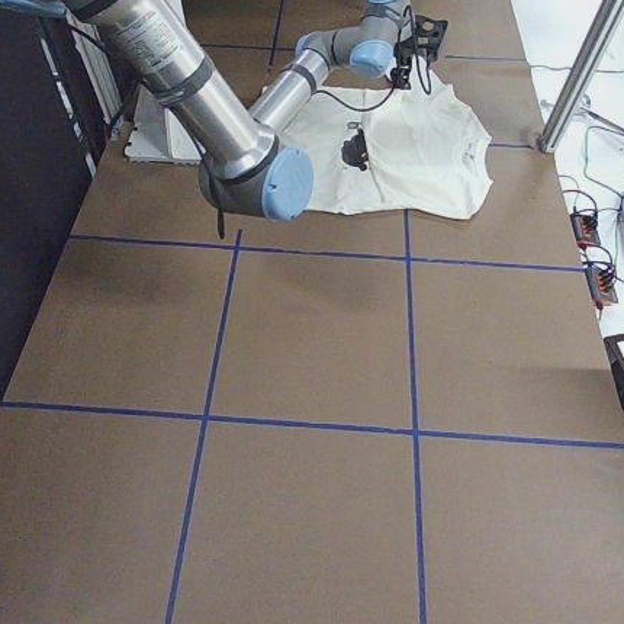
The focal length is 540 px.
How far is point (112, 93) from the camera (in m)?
1.377
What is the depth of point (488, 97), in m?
1.578
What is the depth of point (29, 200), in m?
1.160
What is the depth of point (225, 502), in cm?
93.7
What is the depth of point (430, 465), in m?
0.973
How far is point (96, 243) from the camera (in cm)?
125.9
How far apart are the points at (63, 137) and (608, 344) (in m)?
1.325
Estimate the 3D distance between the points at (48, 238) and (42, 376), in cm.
34.6
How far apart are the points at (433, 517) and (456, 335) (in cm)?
36.3
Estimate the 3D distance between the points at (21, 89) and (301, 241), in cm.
66.3
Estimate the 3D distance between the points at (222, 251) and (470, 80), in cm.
95.2
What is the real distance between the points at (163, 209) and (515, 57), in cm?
120.3
